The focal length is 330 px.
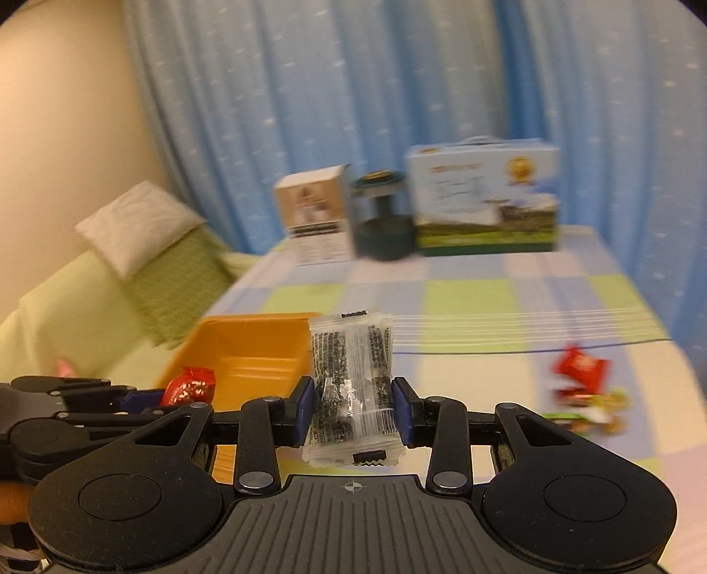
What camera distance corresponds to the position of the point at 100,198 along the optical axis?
1.153 metres

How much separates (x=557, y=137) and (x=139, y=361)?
1.553 meters

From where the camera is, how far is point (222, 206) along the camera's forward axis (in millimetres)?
1406

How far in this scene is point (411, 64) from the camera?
2.259 ft

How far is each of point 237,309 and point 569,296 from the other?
0.603 metres

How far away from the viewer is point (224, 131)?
44.19 inches

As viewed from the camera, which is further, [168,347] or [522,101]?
[168,347]

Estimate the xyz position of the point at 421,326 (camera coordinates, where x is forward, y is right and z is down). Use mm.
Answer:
(479, 101, 31)

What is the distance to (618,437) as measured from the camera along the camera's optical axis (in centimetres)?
25.0

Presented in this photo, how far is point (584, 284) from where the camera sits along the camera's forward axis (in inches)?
18.07

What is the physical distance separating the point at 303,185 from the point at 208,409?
1.962 feet

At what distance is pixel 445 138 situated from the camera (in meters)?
0.782

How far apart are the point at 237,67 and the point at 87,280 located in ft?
3.248

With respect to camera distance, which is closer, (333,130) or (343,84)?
(343,84)

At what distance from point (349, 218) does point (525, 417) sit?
61.3 centimetres

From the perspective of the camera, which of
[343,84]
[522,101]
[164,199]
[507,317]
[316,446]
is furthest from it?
[164,199]

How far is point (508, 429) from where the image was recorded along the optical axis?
7.4 centimetres

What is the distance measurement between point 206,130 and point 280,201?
2.979 ft

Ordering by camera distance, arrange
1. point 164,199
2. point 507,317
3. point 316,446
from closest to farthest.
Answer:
point 316,446
point 507,317
point 164,199

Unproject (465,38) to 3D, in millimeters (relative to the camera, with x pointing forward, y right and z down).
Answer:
(494, 238, -560)

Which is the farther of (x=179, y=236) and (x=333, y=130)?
(x=179, y=236)

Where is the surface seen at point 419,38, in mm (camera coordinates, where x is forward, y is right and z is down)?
(633, 173, -685)

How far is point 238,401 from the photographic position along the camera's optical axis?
1.420 feet
